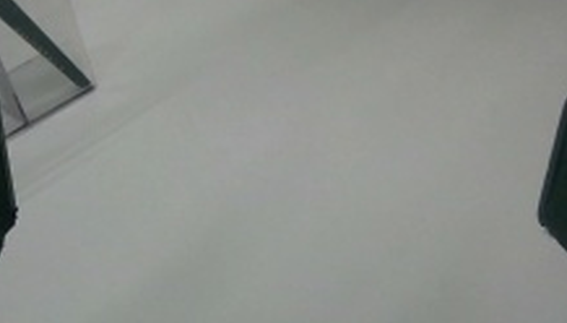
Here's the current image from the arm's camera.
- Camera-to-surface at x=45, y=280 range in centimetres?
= 19.8
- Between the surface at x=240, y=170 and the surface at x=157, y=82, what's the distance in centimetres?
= 8.5
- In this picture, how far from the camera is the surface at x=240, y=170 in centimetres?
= 23.4
